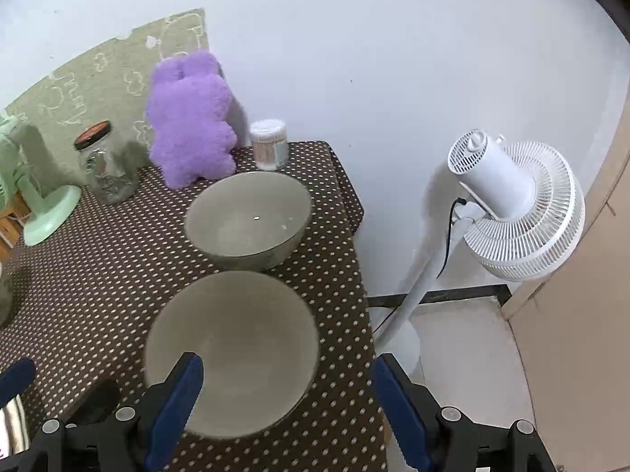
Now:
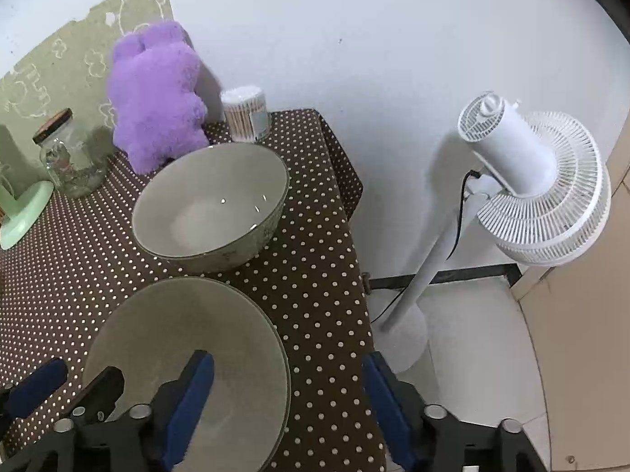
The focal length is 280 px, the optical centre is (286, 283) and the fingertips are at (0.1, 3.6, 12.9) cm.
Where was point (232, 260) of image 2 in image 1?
[271, 262]
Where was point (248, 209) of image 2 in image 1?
[277, 226]
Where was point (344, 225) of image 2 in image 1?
[350, 242]
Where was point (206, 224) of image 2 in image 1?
[243, 236]
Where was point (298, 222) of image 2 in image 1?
[314, 238]
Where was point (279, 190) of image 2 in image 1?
[305, 212]
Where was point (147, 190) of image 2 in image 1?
[194, 205]
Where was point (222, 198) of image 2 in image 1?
[256, 216]
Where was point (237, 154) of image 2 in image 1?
[269, 181]
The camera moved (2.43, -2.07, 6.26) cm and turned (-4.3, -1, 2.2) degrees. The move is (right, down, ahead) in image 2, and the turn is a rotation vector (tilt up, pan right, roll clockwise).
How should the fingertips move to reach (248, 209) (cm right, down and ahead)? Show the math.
Match in image 1: (277, 226)
Lens distortion: small
With the camera's turn undone = (277, 226) rotated by (4.3, 1, -2.2) degrees = (279, 204)
Disparity in x = 279 - 248 = 31 px
Pixels from centre = 279 - 286 = -7 px
Depth = (focal length × move right - pixels from centre × move ahead) / disparity = (280 × 2.43 - (-7) × 6.26) / 31 = (680.4 - (-43.82)) / 31 = 724.22 / 31 = 23.4 cm
Right of the camera ≈ -3.3 cm
Down from the camera ≈ -6.4 cm
From the fingertips = (right, down, depth) - fingertips = (-3.3, -6.4, 23.4) - (0.1, 3.6, 12.9) = (-3.4, -10.0, 10.5) cm
Between the fingers? no
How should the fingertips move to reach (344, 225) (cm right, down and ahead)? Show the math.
Match in image 1: (350, 242)
Lens distortion: small
With the camera's turn undone = (350, 242) rotated by (4.3, 1, -2.2) degrees = (354, 217)
Disparity in x = 354 - 344 = 10 px
Pixels from centre = 354 - 286 = 68 px
Depth = (focal length × move right - pixels from centre × move ahead) / disparity = (280 × 2.43 - 68 × 6.26) / 10 = (680.4 - 425.68) / 10 = 254.72 / 10 = 25.5 cm
Right of the camera ≈ 5.4 cm
Down from the camera ≈ -5.4 cm
From the fingertips = (right, down, depth) - fingertips = (5.4, -5.4, 25.5) - (0.1, 3.6, 12.9) = (5.3, -9.0, 12.6) cm
Between the fingers? no
